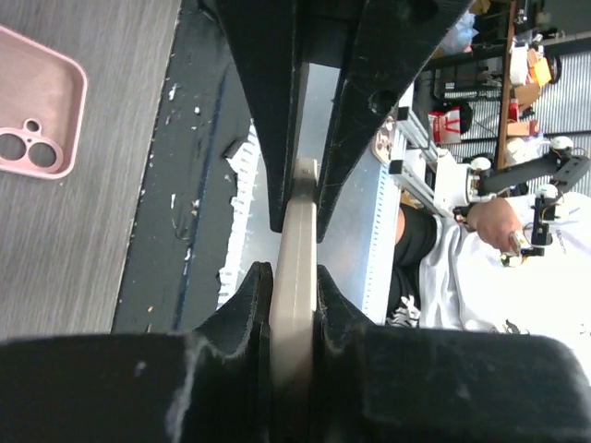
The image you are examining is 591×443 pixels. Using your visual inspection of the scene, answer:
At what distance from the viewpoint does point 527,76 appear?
8.710 feet

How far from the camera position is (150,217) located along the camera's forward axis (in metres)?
0.302

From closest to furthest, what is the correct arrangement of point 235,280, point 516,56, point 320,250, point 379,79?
point 379,79
point 235,280
point 320,250
point 516,56

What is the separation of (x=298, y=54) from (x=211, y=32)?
287 mm

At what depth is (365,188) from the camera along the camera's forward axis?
0.647 m

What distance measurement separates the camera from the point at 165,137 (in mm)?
311

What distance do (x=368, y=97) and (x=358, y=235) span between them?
537mm

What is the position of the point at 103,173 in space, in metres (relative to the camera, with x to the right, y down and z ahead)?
(-0.144, -0.038, 0.269)

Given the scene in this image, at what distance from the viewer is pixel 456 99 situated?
149.98 inches

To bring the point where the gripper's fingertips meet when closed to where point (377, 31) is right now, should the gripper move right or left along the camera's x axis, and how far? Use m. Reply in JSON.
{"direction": "right", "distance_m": 0.023}

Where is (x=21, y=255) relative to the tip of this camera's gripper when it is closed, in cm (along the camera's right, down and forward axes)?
(-17.2, 0.2, 8.0)

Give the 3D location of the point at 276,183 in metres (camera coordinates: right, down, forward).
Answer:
(-0.008, -0.016, 0.142)

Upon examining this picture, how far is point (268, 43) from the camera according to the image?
0.315 feet

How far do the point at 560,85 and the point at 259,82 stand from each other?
4555mm

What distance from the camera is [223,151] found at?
1.197 feet

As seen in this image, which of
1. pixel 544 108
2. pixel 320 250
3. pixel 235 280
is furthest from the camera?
pixel 544 108

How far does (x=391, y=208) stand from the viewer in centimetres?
75.1

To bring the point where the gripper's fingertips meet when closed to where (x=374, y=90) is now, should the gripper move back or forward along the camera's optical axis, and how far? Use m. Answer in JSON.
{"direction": "back", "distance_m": 0.043}

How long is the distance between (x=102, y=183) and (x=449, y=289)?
94.4 cm

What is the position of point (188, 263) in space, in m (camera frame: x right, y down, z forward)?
(-0.100, 0.037, 0.338)

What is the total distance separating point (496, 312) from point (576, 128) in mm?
3394

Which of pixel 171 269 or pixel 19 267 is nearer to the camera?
pixel 19 267

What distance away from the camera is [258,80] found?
0.109 m

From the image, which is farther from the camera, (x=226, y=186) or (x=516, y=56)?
(x=516, y=56)

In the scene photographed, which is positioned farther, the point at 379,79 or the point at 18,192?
the point at 18,192

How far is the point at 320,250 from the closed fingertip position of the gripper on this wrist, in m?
0.383

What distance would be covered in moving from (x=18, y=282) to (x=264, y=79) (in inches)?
8.74
